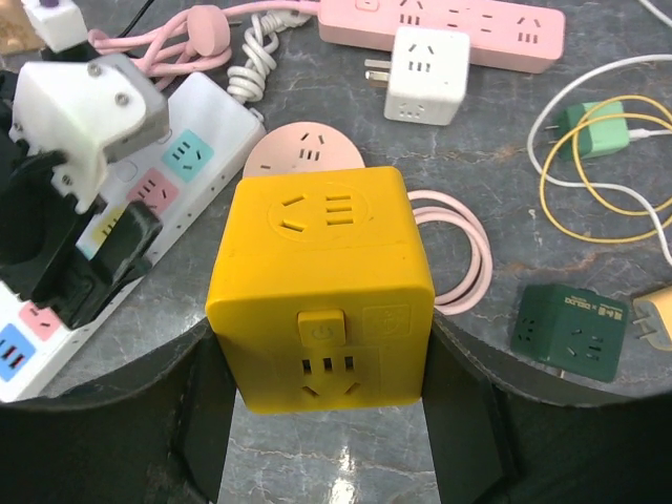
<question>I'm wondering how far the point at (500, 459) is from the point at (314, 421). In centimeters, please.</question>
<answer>28.8 centimetres</answer>
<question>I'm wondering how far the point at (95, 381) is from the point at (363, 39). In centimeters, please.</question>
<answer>34.1 centimetres</answer>
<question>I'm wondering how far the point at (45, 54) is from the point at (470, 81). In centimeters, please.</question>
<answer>31.3 centimetres</answer>
